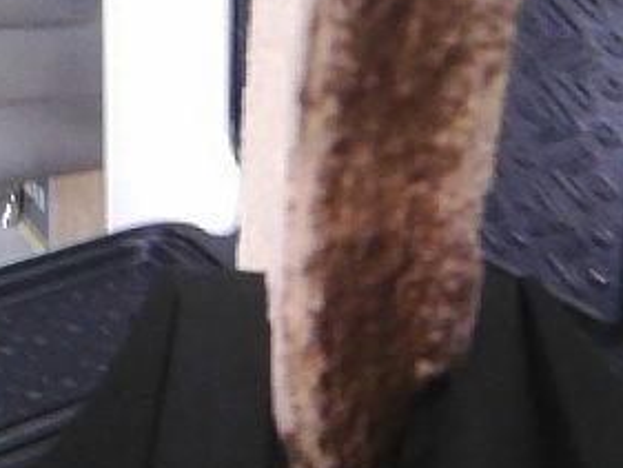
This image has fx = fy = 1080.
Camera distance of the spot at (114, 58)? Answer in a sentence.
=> From where the picture was taken, the spot at (114, 58) is about 76.6 cm away.
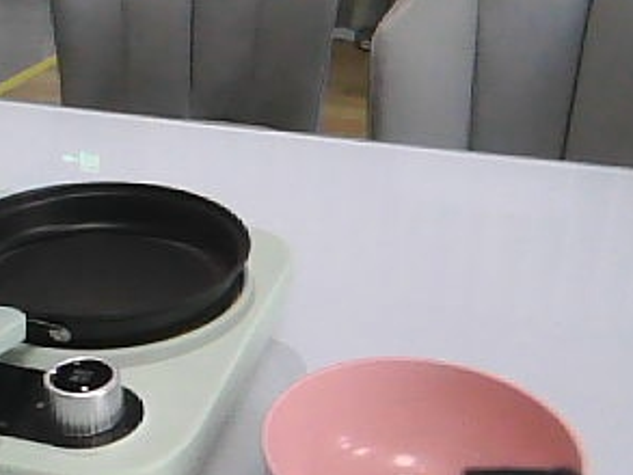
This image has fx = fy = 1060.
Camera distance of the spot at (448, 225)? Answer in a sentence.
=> From where the picture was taken, the spot at (448, 225) is about 79.3 cm away.
